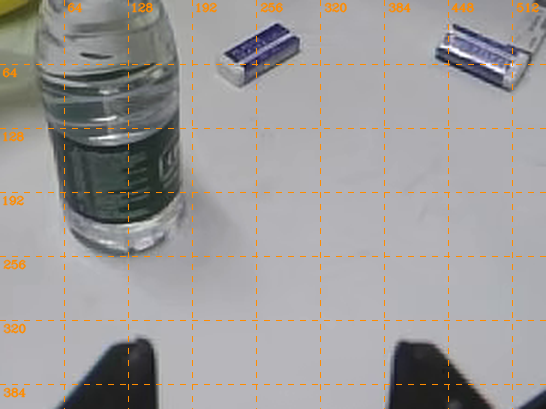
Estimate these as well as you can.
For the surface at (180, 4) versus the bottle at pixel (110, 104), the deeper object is the surface at (180, 4).
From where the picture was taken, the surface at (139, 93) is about 37 cm away.
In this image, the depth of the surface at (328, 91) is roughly 52 cm.
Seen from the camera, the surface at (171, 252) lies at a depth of 44 cm.
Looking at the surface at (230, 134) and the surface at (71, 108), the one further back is the surface at (230, 134).
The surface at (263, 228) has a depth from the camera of 45 cm.
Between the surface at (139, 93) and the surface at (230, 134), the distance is 13 cm.
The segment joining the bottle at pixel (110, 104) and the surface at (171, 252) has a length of 10 cm.
